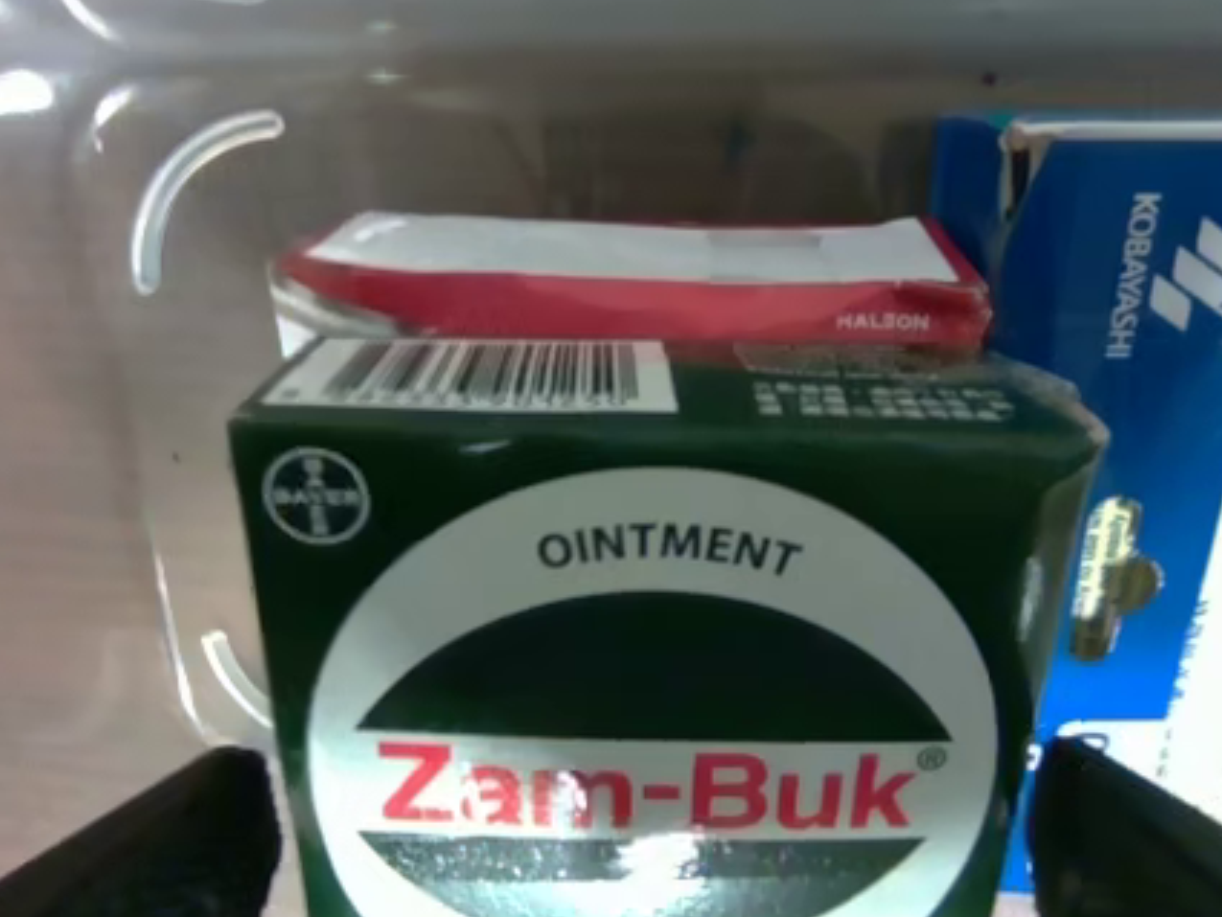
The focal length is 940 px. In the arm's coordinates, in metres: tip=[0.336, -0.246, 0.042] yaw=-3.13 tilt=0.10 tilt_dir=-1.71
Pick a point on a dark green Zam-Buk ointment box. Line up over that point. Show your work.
Dark green Zam-Buk ointment box: pixel (651, 720)
Spot straight below the gripper: (619, 792)
Error right in the picture ≈ 0.002 m
Error up in the picture ≈ 0.019 m
Picture right, in the arm's axes = (cos(yaw), sin(yaw)) = (cos(-3.13), sin(-3.13)) = (-1.000, -0.012)
Picture up, in the arm's axes = (-sin(yaw), cos(yaw)) = (0.012, -1.000)
Move = error right × picture right + error up × picture up = 0.002 × (-1.000, -0.012) + 0.019 × (0.012, -1.000) = (-0.002, -0.019) m
Target = tip + move = (0.336, -0.246) + (-0.002, -0.019) = (0.334, -0.265) m
Distance to move = √((-0.002)² + (-0.019)²) = 0.019 m
Lined up before the move (within 0.02 m)? 0.019 < 0.02, so yes
